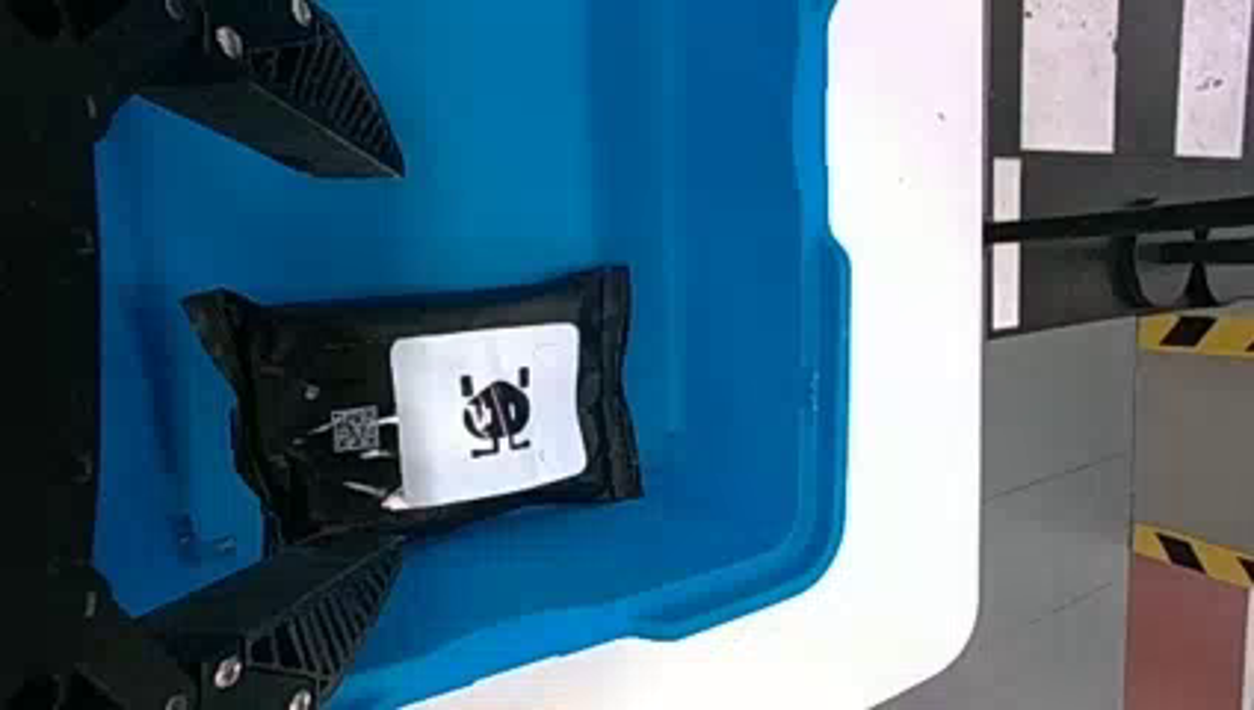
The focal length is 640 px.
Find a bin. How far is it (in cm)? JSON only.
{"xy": [607, 125], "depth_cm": 25.0}
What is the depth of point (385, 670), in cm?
16.5
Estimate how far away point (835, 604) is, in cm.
33.6
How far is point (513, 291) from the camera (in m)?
0.231
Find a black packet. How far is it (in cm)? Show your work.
Location: (312, 362)
Opposite edges: (232, 420), (625, 397)
Apparent size = √((625 − 232)² + (420 − 397)²) = 394 px
Actual size ≈ 13.0 cm
Distance from the camera = focal length × actual size / apparent size = 640 × 13.0 / 394 = 21.1 cm
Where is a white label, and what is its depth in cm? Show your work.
Location: (486, 383)
Opposite edges: (401, 422), (575, 410)
Apparent size = √((575 − 401)² + (422 − 410)²) = 174 px
Actual size ≈ 6.2 cm
Distance from the camera = focal length × actual size / apparent size = 640 × 6.2 / 174 = 22.8 cm
